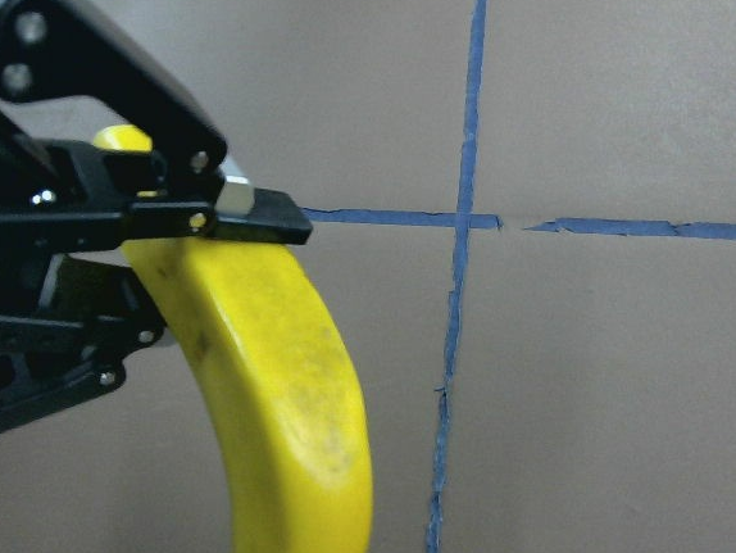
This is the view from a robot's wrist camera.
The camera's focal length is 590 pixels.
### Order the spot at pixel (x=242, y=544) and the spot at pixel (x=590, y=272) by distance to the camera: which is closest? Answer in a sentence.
Of the two, the spot at pixel (x=242, y=544) and the spot at pixel (x=590, y=272), the one nearest the camera is the spot at pixel (x=242, y=544).

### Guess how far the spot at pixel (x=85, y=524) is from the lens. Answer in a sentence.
The camera is separated from the spot at pixel (x=85, y=524) by 39.5 cm.

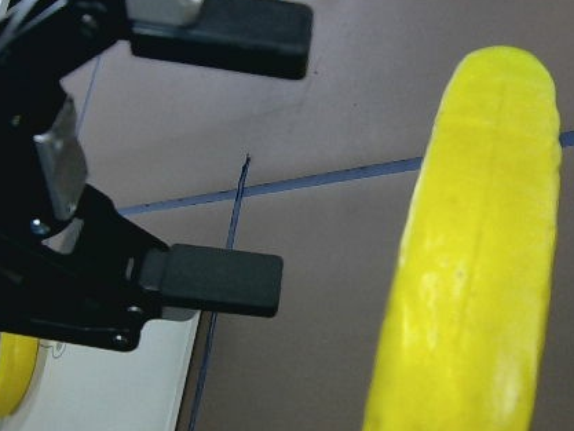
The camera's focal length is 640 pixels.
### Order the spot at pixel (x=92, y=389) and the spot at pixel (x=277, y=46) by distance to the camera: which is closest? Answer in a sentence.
Of the two, the spot at pixel (x=92, y=389) and the spot at pixel (x=277, y=46), the one nearest the camera is the spot at pixel (x=277, y=46).

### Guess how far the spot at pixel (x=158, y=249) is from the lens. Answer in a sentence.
The camera is separated from the spot at pixel (x=158, y=249) by 26.9 cm.

